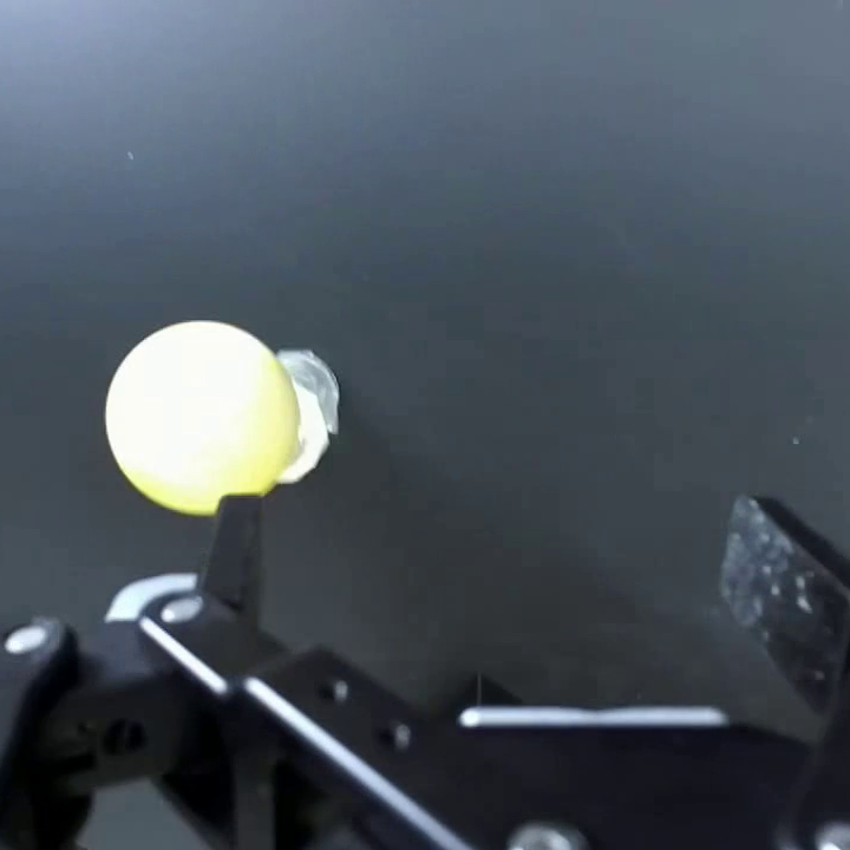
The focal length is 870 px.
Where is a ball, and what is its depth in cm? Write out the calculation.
Pixel: (202, 416)
Edge pixels: (111, 449), (291, 381)
Size in the image = sqrt((291 - 111)^2 + (449 - 381)^2) = 192 px
Real size: about 7.3 cm
Distance = focal length * real size / size in the image = 870 * 7.3 / 192 = 33.1 cm
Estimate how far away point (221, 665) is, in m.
0.103
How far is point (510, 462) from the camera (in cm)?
47.6
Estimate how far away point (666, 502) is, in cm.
46.9
